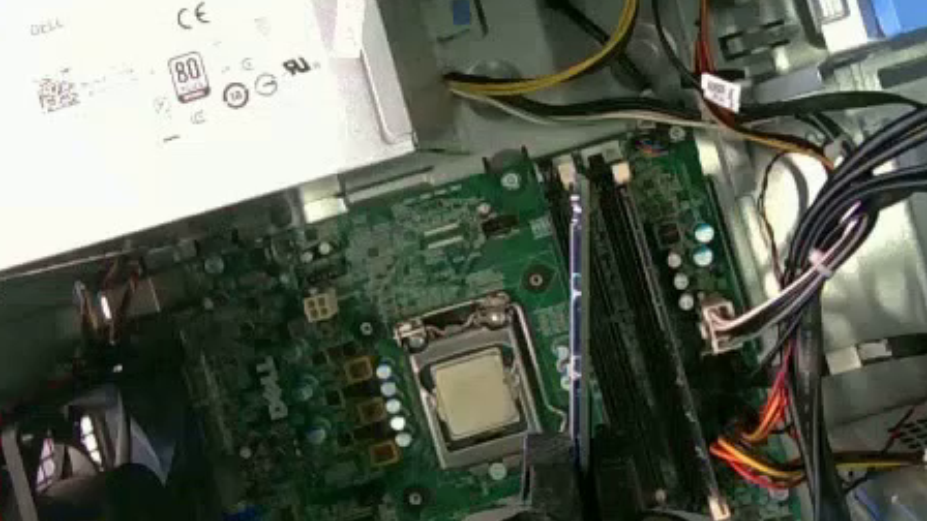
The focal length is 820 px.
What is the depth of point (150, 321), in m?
0.293
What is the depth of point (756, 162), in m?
0.329
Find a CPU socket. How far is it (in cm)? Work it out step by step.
Pixel: (468, 348)
Edges: (453, 305), (502, 455)
Apparent span = √((502 - 453)² + (455 - 305)²) = 158 px
Actual span ≈ 6.5 cm
Distance = focal length · actual span / apparent span = 820 · 6.5 / 158 = 33.7 cm
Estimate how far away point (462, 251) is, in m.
0.347
